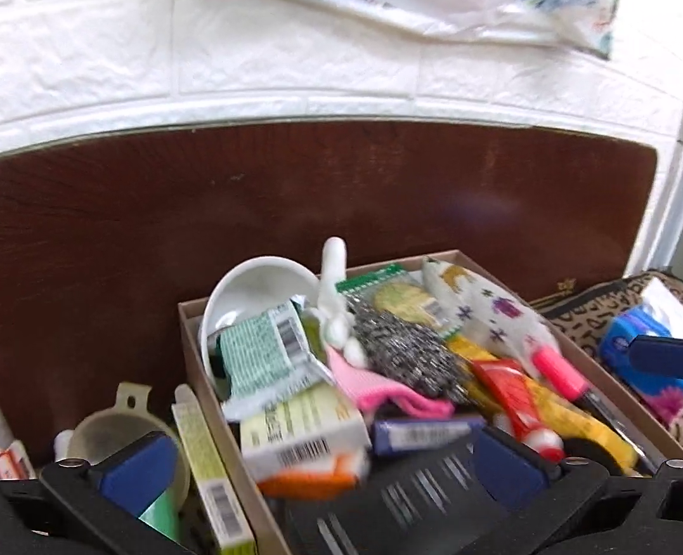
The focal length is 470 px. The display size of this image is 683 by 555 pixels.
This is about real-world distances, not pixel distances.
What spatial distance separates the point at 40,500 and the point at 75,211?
22.6cm

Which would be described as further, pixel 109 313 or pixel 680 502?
pixel 109 313

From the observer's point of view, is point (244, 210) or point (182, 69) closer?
point (182, 69)

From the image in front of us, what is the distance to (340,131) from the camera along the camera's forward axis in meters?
0.322

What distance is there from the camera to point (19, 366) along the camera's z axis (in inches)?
10.69

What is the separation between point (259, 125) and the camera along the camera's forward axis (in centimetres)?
29.0

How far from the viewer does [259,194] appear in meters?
0.314

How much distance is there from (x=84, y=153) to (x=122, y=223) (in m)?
0.052

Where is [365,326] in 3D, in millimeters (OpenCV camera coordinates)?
(14, 28, 272)

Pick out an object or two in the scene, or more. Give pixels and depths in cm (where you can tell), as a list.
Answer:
- yellow-green carton (212, 486): 25.1 cm
- blue tissue pack (630, 334)
- beige funnel (117, 429): 26.5 cm

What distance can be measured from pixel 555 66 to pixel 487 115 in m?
0.118

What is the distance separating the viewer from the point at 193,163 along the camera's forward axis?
0.280 meters

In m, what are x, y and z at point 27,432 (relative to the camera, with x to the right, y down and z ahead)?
(-0.243, 0.114, 0.293)

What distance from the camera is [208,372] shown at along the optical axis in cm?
26.2

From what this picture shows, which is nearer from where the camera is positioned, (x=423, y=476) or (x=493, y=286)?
(x=423, y=476)

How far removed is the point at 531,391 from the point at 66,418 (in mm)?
334

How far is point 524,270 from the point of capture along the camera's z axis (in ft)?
1.698

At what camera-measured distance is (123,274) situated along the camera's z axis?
0.288m
